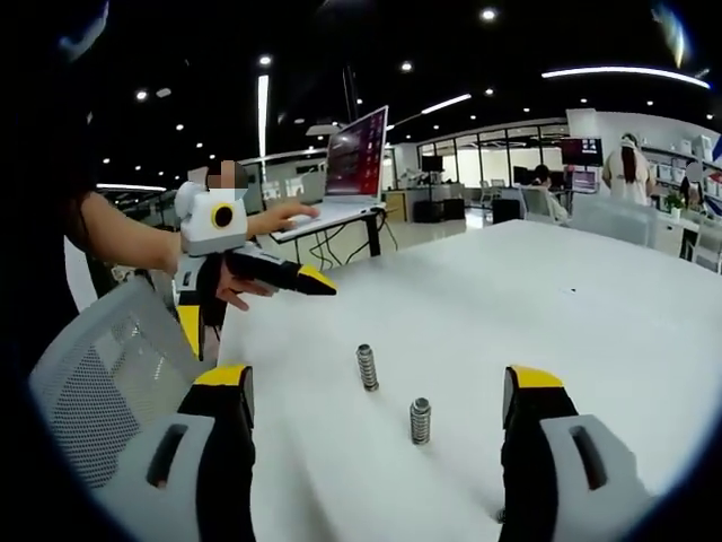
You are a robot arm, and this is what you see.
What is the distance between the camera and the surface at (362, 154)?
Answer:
0.569 metres
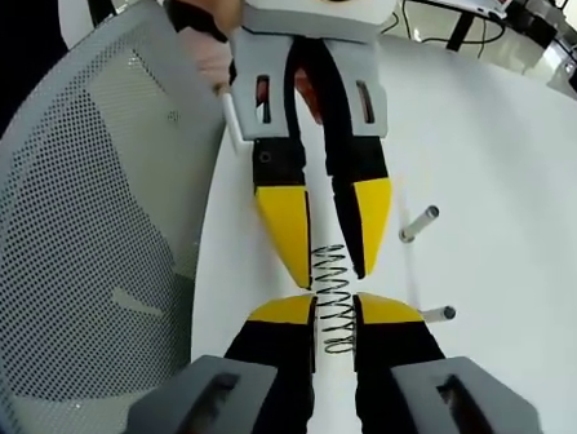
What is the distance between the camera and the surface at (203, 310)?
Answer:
0.222 metres
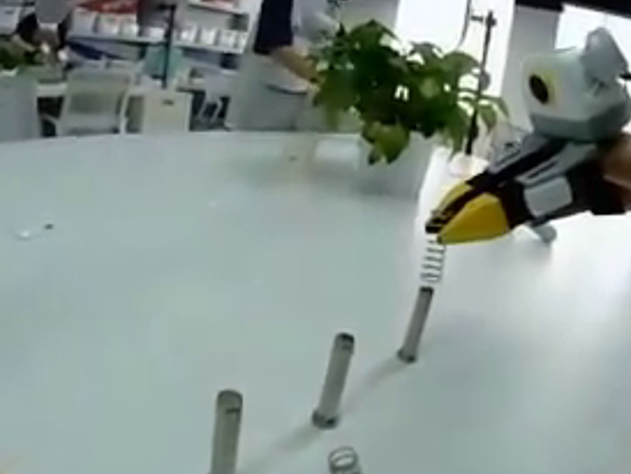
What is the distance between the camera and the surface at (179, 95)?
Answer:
3.215 metres
